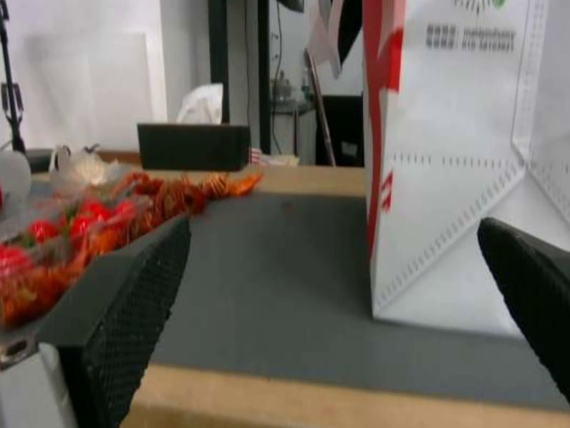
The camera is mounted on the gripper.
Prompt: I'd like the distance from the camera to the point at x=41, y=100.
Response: 94.8 centimetres.

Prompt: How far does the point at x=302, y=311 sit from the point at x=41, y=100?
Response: 99.3 centimetres.

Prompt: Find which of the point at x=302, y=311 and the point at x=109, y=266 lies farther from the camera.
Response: The point at x=302, y=311.

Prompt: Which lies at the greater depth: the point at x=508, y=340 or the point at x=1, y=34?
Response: The point at x=1, y=34.

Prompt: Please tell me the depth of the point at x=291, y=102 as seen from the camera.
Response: 199.3 centimetres.

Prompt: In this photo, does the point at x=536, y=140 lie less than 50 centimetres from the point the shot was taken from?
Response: Yes.

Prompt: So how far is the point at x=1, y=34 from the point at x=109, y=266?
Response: 101.4 centimetres.

